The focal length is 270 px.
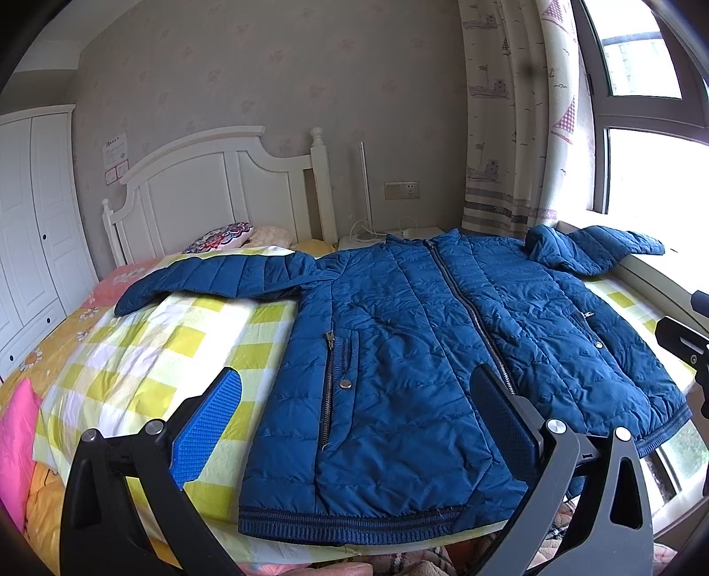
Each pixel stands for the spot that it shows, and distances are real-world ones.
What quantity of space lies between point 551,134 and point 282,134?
1142 mm

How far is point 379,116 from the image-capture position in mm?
1112

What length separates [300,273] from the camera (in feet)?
1.684

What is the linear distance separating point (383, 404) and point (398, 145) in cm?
124.8

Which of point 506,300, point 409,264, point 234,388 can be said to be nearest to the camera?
point 234,388

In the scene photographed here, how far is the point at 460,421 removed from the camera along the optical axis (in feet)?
0.656

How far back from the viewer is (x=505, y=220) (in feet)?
3.077

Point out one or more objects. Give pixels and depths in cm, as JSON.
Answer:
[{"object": "blue quilted jacket", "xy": [421, 355], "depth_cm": 27.9}]

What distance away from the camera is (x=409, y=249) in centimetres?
59.9

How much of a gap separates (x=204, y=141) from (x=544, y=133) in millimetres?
1480

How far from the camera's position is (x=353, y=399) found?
0.241 meters

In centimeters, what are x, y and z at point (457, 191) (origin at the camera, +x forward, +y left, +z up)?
(125.9, -51.9, 50.2)

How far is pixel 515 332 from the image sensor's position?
283 mm

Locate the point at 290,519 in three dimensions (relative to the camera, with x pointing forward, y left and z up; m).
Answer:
(0.137, 0.046, -0.161)

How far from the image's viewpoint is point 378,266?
52.7 cm

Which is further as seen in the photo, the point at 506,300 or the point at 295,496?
the point at 506,300

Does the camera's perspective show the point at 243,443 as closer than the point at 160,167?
Yes

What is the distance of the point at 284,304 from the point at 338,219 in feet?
3.105
